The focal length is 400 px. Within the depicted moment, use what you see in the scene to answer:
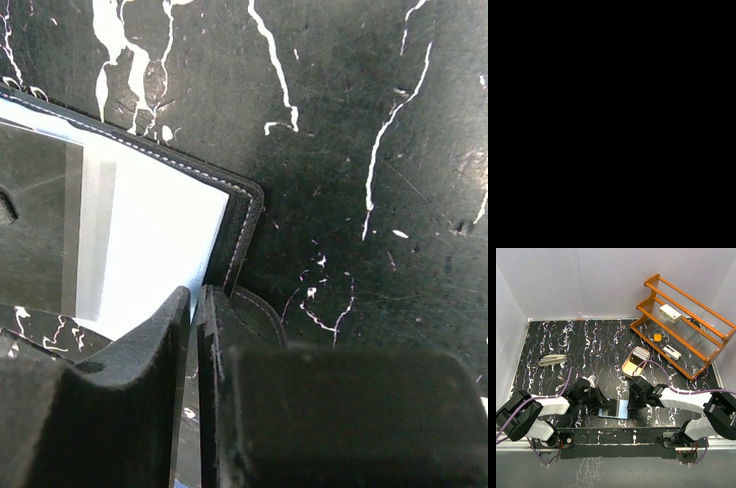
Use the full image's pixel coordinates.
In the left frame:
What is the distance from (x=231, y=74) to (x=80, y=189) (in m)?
0.07

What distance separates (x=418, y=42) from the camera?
97mm

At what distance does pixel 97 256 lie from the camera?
6.44 inches

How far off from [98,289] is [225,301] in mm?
77

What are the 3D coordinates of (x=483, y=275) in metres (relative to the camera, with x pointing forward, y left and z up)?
(0.119, -0.068, -0.009)

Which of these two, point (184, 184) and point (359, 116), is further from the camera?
point (184, 184)

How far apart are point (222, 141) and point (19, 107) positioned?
81mm

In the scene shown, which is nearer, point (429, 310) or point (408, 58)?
point (408, 58)

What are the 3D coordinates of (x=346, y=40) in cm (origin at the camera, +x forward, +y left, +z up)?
(10.2, -2.5, 5.1)

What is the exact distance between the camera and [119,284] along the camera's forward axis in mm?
168

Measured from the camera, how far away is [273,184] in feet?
0.42

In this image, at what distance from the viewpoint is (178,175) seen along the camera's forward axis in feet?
0.44

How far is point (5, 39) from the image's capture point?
0.14 meters

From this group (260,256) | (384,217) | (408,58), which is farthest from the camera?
(260,256)

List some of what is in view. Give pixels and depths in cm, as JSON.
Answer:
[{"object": "black white-veined table", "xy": [378, 152], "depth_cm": 11.2}]

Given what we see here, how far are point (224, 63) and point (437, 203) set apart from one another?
72 millimetres

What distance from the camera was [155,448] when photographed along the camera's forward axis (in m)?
0.07

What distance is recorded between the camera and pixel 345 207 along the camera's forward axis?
12.3 centimetres
